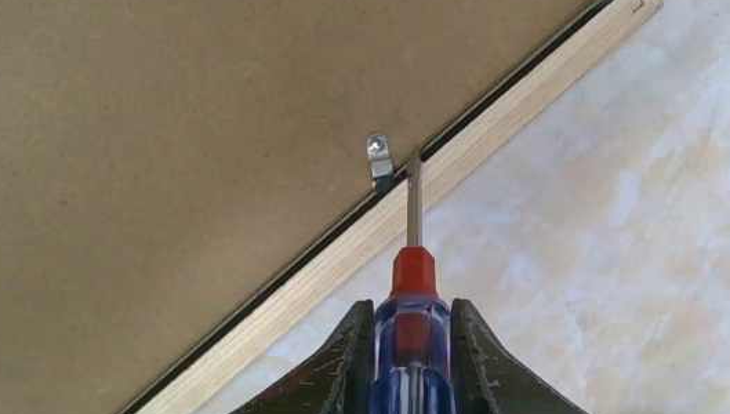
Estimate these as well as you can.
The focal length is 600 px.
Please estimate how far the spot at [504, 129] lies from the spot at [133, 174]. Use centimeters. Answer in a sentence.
That's roughly 12.8 centimeters.
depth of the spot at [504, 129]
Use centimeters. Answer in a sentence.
That's 21.8 centimeters.
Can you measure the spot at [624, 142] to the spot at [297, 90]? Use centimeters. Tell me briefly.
About 14.1 centimeters.
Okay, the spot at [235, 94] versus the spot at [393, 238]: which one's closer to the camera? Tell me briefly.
Looks like the spot at [235, 94].
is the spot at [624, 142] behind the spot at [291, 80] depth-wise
Yes.
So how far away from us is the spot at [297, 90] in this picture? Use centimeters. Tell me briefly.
20.2 centimeters.
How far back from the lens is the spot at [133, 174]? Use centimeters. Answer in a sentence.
It's about 20.1 centimeters away.
